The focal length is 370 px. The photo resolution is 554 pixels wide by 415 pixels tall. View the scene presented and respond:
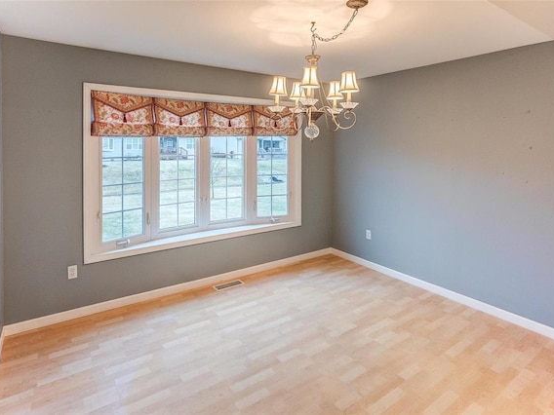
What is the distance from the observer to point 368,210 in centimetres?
472

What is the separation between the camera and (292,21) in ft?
8.41

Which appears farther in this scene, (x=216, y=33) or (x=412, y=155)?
(x=412, y=155)

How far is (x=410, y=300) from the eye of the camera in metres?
3.79

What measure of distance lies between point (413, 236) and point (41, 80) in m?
3.90

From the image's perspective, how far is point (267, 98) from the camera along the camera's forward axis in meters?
4.44

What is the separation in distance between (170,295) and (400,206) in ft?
9.00

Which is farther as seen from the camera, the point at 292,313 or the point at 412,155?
the point at 412,155

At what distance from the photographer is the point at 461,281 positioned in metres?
3.77

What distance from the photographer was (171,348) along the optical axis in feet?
9.46

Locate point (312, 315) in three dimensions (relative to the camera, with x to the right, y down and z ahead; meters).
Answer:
(0.33, 1.00, 3.47)

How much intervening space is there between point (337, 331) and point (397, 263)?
1.61m

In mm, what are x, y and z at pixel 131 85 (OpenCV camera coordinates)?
(-1359, -1141, 3482)

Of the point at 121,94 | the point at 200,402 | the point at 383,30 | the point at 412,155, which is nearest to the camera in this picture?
the point at 200,402

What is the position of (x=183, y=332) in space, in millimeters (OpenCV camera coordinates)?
(-779, 1049, 3125)

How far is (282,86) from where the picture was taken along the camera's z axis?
99.7 inches

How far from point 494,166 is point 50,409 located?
3.89m

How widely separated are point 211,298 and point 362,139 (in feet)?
8.69

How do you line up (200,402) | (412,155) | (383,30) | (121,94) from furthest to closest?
(412,155)
(121,94)
(383,30)
(200,402)

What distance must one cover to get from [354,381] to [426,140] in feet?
8.61

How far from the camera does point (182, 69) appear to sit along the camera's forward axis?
12.4 feet

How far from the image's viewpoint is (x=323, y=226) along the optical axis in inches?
206

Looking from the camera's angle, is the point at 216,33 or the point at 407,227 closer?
the point at 216,33
